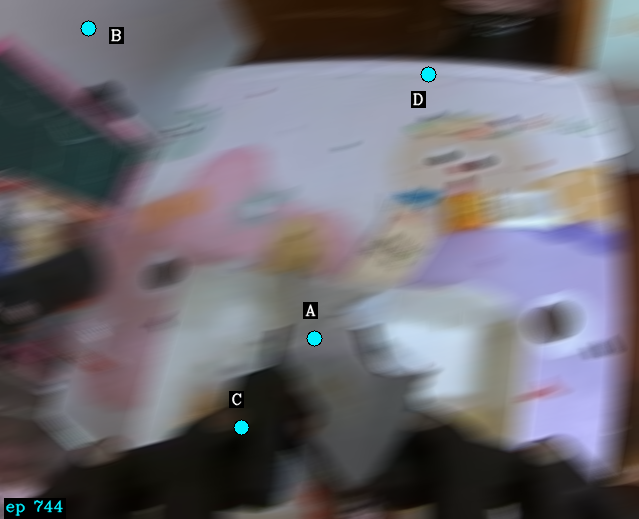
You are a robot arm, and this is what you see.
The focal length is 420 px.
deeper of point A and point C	Point A.
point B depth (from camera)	90 centimetres.
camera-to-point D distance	53 centimetres.
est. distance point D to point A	53 centimetres.
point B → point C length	125 centimetres.
